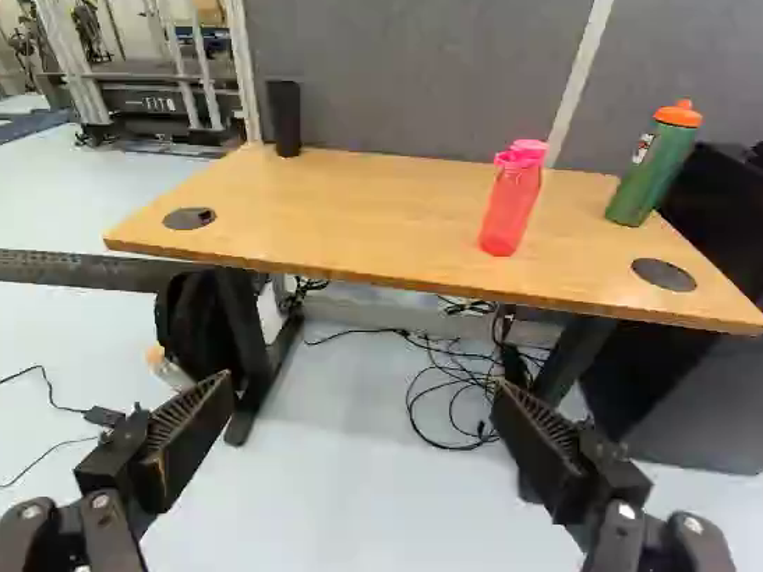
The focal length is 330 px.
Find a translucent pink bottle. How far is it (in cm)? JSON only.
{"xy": [514, 200], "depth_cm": 49.5}
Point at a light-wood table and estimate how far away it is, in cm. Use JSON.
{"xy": [349, 212], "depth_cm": 66.1}
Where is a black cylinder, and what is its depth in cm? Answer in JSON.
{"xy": [283, 117], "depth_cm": 82.6}
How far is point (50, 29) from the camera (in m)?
2.451
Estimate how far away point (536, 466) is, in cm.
13.8
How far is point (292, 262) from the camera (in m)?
0.517
